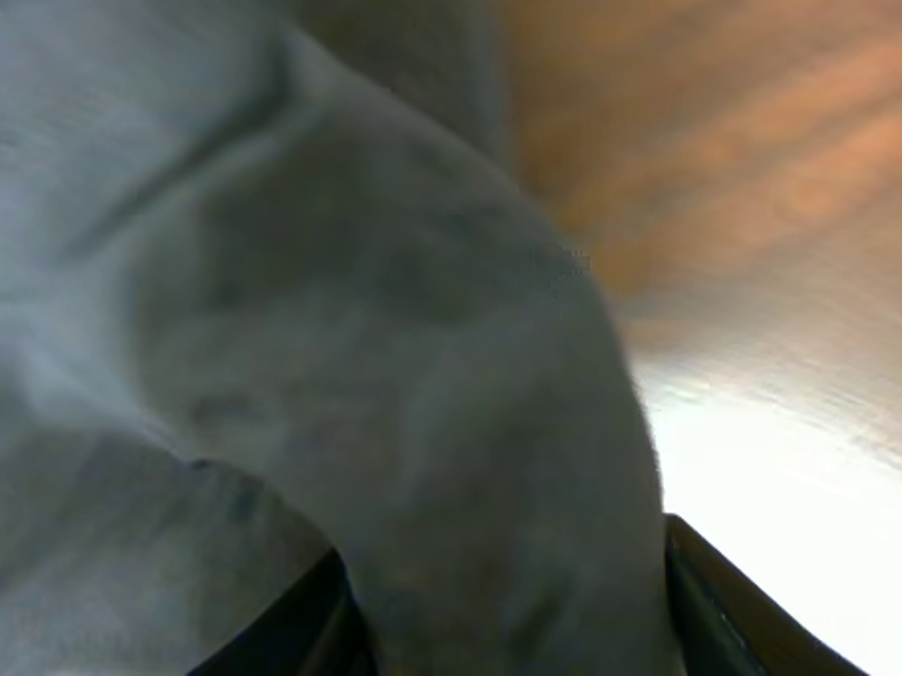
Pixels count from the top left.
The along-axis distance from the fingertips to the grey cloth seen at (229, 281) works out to 62 mm.
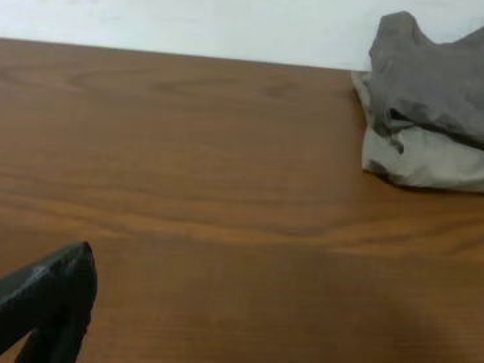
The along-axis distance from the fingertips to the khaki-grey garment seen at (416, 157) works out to 246 mm.
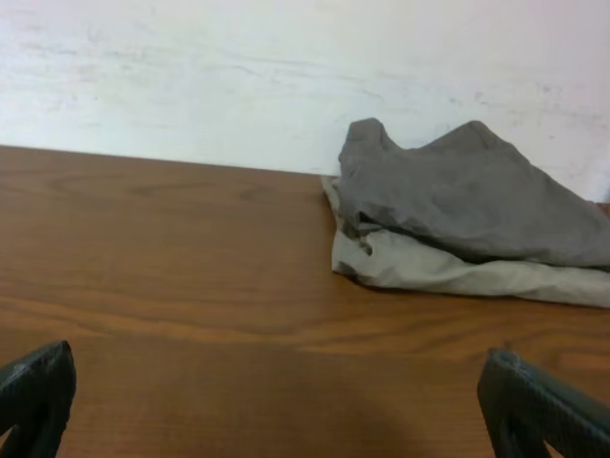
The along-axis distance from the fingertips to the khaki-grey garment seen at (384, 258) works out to 246 mm.
